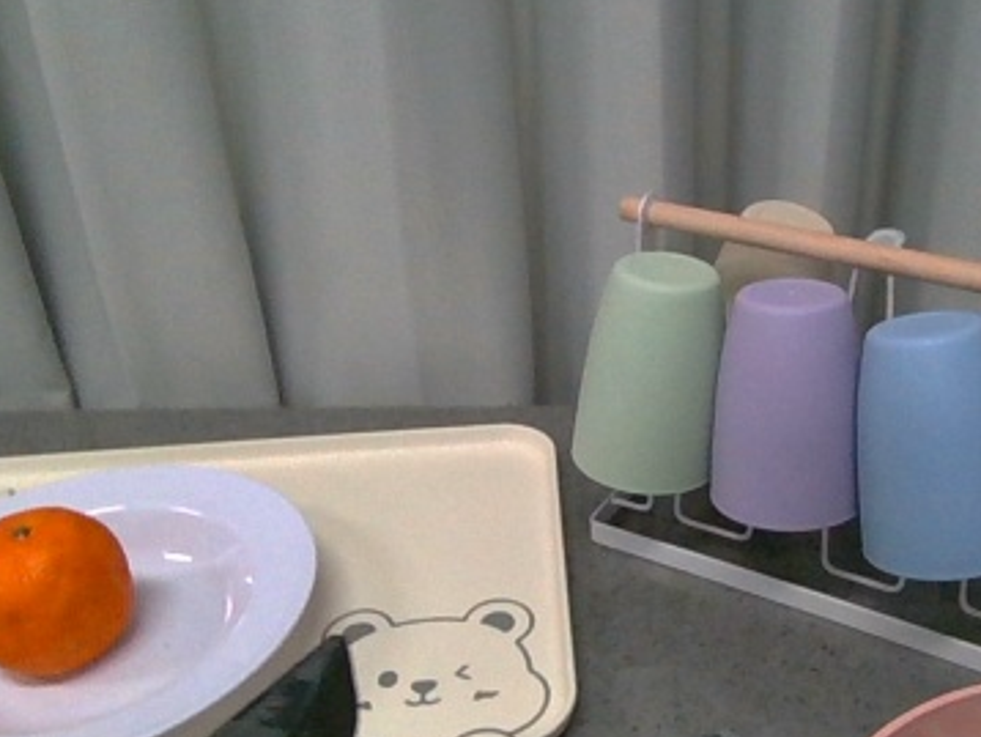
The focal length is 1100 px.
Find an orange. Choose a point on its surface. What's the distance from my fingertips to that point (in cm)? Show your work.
Where the fingertips would meet: at (721, 663), depth ≈ 10.0 cm
Orange: at (45, 582), depth ≈ 49.1 cm
Ahead = object depth - fingertip depth = 49.1 - 10.0 = 39.1 cm
Right of the fingertips ≈ -27.5 cm
Down from the fingertips ≈ 5.2 cm
Total distance = √(ahead² + right² + down²) = √(39.1² + (-27.5)² + 5.2²) = 48.1 cm
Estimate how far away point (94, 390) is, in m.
0.76
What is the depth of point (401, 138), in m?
0.65
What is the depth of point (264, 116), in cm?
66.0
